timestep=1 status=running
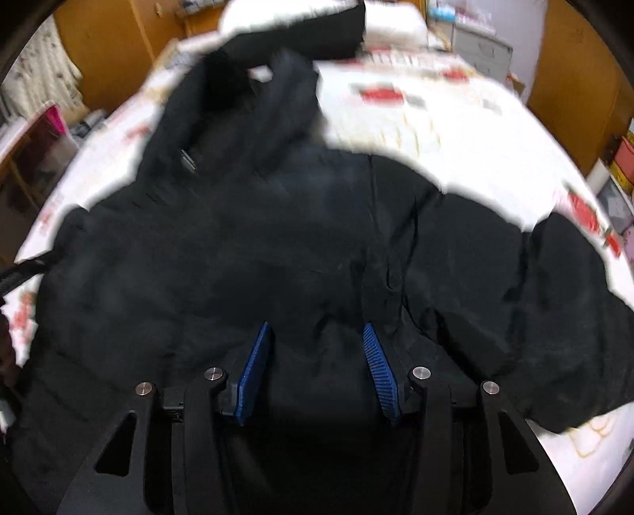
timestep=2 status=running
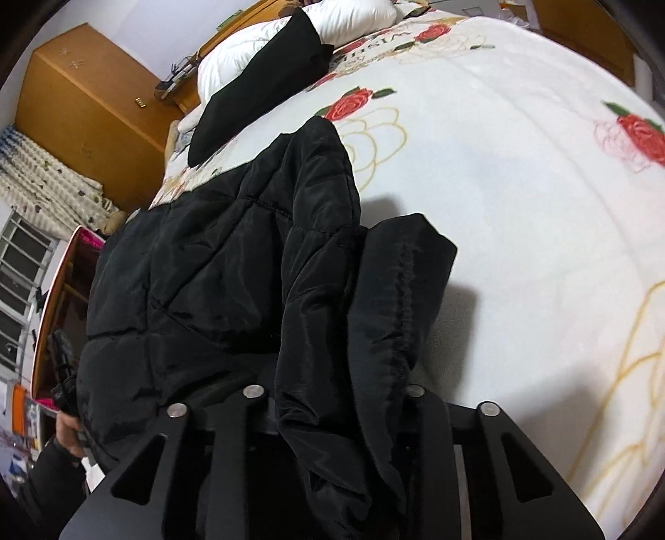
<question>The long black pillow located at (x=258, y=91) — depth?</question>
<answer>around 50.2 centimeters</answer>
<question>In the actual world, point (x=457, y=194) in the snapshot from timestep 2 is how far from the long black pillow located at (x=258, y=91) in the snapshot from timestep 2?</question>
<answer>around 60.9 centimeters</answer>
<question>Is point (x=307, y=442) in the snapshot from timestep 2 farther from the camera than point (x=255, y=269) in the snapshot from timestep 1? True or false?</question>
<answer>false</answer>
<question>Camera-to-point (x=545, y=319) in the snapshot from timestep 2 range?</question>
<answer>around 9.2 centimeters</answer>
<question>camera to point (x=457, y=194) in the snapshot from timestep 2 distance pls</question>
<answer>around 15.3 centimeters</answer>
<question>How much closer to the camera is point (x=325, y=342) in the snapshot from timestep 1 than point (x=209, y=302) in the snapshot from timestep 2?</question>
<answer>3.2 centimeters</answer>
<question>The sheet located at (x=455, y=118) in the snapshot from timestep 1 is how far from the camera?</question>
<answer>around 29.0 centimeters</answer>
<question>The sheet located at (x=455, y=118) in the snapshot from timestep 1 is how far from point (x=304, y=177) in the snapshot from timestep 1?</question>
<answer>around 31.3 centimeters</answer>
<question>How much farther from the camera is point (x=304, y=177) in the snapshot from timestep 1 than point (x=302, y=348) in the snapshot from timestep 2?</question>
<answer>8.5 centimeters</answer>
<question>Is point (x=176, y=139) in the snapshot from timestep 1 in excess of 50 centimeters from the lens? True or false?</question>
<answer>false</answer>
